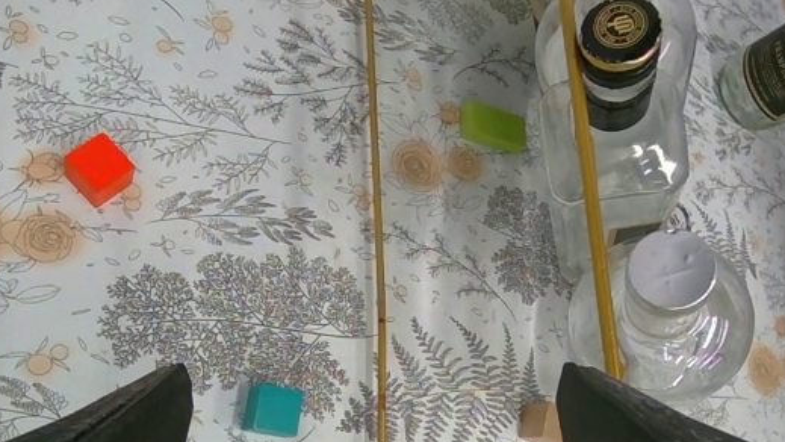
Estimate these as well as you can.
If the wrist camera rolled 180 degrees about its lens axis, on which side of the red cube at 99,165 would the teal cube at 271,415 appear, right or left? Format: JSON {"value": "left"}
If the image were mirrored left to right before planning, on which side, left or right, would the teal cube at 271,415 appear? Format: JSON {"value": "right"}
